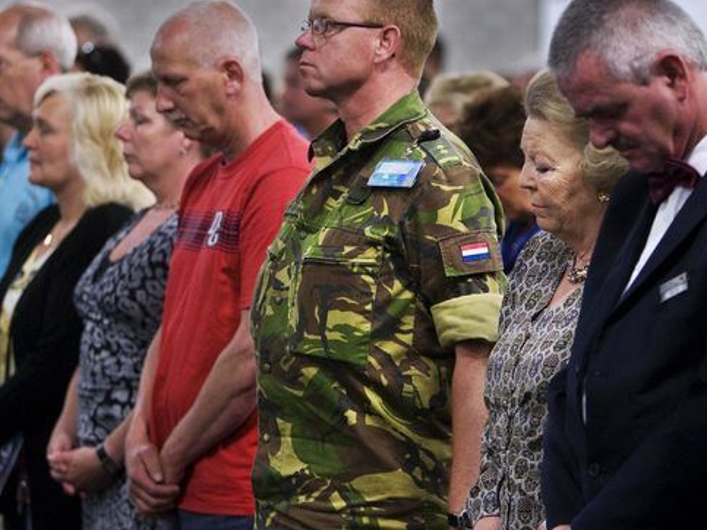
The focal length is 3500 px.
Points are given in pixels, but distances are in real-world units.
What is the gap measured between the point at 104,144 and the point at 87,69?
6.73ft

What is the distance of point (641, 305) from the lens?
5765 millimetres

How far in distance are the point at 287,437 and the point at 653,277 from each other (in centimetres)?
177

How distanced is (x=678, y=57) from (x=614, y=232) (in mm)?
657

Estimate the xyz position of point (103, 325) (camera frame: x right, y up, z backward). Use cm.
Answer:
(-68, -17, -953)

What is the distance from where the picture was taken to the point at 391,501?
721 centimetres

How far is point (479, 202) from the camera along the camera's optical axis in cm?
725

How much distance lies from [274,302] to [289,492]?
428 millimetres

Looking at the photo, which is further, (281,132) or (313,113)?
(313,113)

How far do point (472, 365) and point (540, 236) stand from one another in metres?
0.30

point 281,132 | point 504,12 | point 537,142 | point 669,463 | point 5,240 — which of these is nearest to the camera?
point 669,463

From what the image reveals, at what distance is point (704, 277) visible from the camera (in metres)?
5.57

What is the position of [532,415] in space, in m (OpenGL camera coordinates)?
(0.34, -0.28, -6.58)

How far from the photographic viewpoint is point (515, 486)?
6.66 metres

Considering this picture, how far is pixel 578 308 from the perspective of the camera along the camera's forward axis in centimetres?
656

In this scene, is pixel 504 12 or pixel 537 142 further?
pixel 504 12

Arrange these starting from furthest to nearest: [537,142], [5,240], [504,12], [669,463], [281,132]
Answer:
[504,12] → [5,240] → [281,132] → [537,142] → [669,463]

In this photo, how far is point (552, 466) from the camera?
6167mm

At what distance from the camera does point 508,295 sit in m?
7.01

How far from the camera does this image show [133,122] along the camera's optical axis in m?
9.72

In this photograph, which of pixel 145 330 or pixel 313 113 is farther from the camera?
pixel 313 113

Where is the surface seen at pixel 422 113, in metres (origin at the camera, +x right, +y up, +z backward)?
(0.15, 0.33, -7.52)

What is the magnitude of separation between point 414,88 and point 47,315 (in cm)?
278
